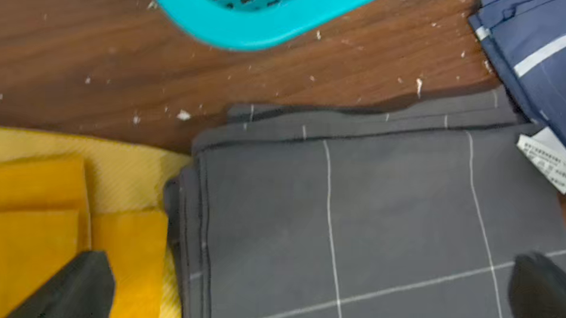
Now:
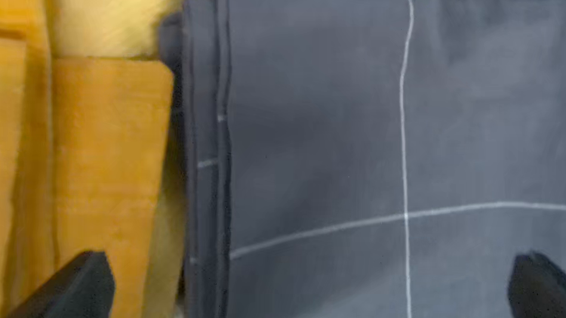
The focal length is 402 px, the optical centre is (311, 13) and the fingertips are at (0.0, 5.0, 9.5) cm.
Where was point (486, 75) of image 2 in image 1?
[382, 192]
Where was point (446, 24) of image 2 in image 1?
[353, 160]
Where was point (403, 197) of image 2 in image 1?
[335, 288]
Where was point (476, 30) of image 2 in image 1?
[373, 161]
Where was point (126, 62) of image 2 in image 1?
[139, 213]
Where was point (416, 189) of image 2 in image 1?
[343, 281]
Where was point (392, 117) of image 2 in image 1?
[322, 230]
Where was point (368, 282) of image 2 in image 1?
out of view
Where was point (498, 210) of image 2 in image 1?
[407, 289]
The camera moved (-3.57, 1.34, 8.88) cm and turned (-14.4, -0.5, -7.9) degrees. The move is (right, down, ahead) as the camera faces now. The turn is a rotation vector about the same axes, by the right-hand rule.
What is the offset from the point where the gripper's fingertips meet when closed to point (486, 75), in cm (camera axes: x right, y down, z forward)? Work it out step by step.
Match in image 1: (382, 192)
Lens distortion: small
Corrected for the turn = (382, 192) rotated by (14.4, 0.5, 7.9) degrees = (363, 89)
Shift in x = 363 − 486 = -123 px
Pixels from centre = 363 − 311 = 52 px
Depth = (focal length × move right − pixels from centre × move ahead) ÷ shift = (402 × (-3.57) − 52 × 8.88) ÷ (-123) = (-1435.14 − 461.76) ÷ (-123) = -1896.9 ÷ (-123) = 15.4 cm
Right of the camera ≈ 6.7 cm
Down from the camera ≈ 2.2 cm
From the fingertips = (right, down, depth) − fingertips = (6.7, 2.2, 15.4) − (0.0, 5.0, 9.5) = (6.7, -2.8, 5.9) cm
Between the fingers? no
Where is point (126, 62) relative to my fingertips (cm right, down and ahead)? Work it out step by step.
Match in image 1: (139, 213)
Lens distortion: small, but non-square pixels can throw off triangulation
Depth by eye ≈ 12.0 cm
Right of the camera = (x − centre x) × depth ÷ focal length = (126 − 311) × 12.0 ÷ 402 = -5.5 cm
Down from the camera = (y − centre y) × depth ÷ focal length = (62 − 13) × 12.0 ÷ 402 = 1.5 cm
From the fingertips = (right, down, depth) − fingertips = (-5.5, 1.5, 12.0) − (0.0, 5.0, 9.5) = (-5.5, -3.5, 2.5) cm
Between the fingers? no
